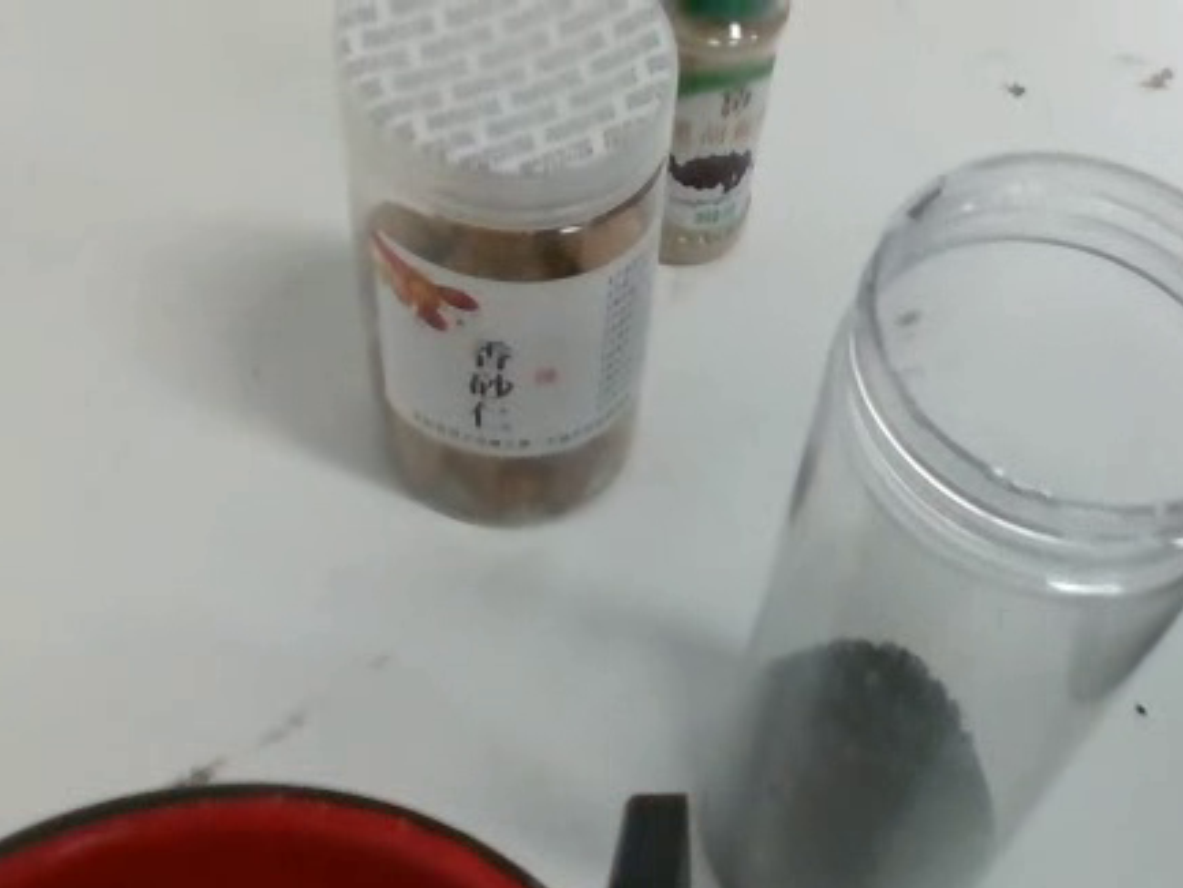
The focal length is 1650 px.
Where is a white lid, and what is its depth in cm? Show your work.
Pixel: (506, 107)
Endpoints: (348, 113), (670, 113)
Apparent size = 670 - 348 = 322 px
Actual size ≈ 5.8 cm
Distance from the camera = focal length * actual size / apparent size = 1650 * 5.8 / 322 = 29.7 cm
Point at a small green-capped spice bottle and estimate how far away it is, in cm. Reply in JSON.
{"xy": [739, 66], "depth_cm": 39.0}
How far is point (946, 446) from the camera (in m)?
0.211
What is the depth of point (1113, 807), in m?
0.386
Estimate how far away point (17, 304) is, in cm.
40.5
